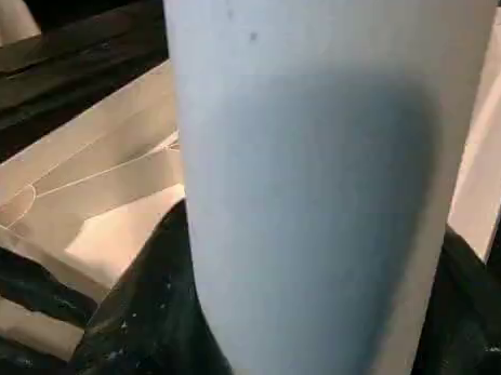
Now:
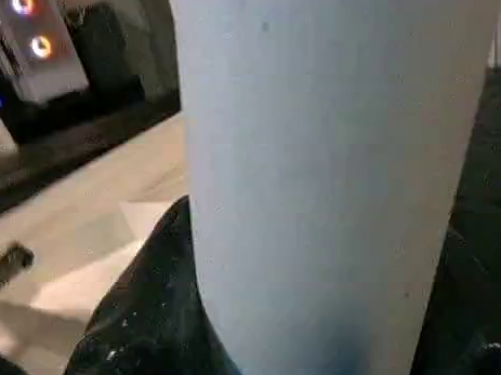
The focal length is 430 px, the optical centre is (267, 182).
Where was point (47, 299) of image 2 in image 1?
[87, 251]
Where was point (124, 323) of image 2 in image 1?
on the gripper
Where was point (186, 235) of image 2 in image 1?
on the gripper
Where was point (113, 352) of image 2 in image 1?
on the gripper
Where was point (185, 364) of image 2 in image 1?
on the gripper
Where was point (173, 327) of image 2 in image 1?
on the gripper
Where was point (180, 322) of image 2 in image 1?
on the gripper
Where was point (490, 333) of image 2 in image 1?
on the gripper
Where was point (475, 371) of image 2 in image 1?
on the gripper
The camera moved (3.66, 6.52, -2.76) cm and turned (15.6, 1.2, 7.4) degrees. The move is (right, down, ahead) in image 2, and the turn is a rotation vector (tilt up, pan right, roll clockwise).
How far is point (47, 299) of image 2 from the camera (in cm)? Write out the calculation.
In image 1: (87, 251)
Lens distortion: small
With the camera's turn undone = (87, 251) rotated by (-15.6, -1.2, -7.4) degrees = (78, 408)
Parallax in y = 408 - 299 = 109 px
Pixels from centre = 408 - 182 = 226 px
Depth = (focal length * move down - pixels from centre * move ahead) / parallax = (430 * 6.52 - 226 * (-2.76)) / 109 = (2803.6 - (-623.76)) / 109 = 3427.36 / 109 = 31.4 cm
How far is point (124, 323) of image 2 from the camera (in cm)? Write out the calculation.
In image 1: it moves with the camera, so can't triangulate
Estimated depth ~ 5.8 cm
